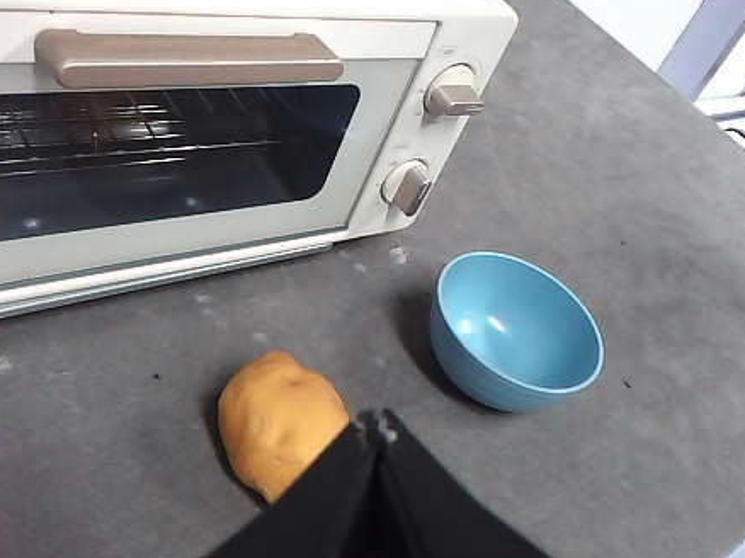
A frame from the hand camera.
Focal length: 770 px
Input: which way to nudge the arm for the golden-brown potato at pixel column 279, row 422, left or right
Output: Left.
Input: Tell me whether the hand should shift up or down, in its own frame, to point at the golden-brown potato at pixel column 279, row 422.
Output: Down.
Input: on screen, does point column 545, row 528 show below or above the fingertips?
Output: Below.
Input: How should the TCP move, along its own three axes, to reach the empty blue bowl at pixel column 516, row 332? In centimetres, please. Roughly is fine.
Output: Right: 10 cm, down: 16 cm, forward: 41 cm.
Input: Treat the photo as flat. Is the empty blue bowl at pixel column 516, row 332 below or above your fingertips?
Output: Above.
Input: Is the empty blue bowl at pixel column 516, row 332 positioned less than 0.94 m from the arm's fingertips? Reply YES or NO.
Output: YES.
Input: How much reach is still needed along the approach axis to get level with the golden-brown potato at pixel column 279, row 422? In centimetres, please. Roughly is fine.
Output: 24 cm.
